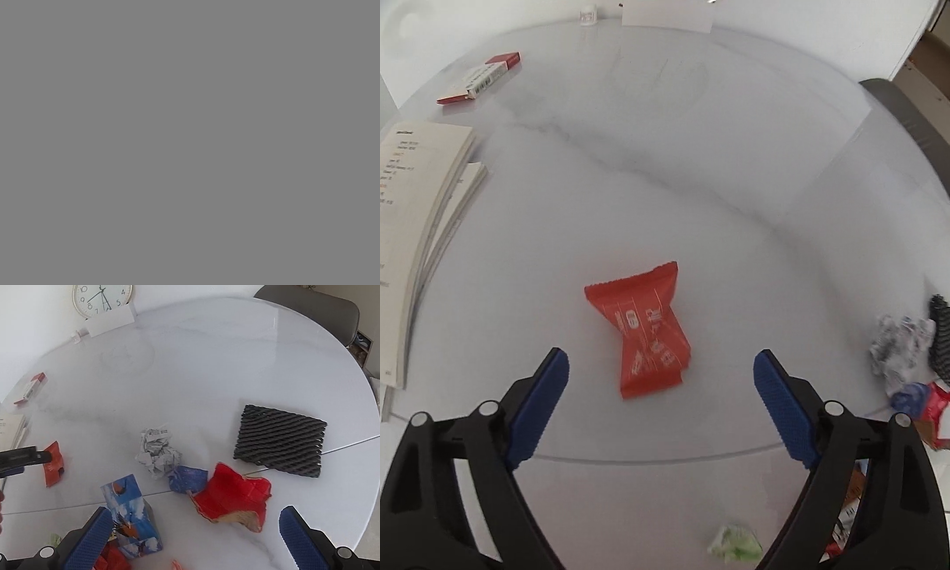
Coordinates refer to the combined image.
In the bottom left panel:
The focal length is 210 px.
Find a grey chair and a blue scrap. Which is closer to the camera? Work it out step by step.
Grey chair: pixel (314, 312), depth: about 54.7 cm
Blue scrap: pixel (187, 478), depth: about 24.5 cm
Comparison: 24.5 < 54.7
Closer: blue scrap
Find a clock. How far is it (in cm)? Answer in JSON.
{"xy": [102, 290], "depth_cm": 56.5}
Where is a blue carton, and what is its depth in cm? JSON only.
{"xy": [133, 516], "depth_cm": 23.0}
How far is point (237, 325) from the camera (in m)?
0.517
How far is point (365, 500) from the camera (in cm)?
21.7
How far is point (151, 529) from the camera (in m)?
0.224
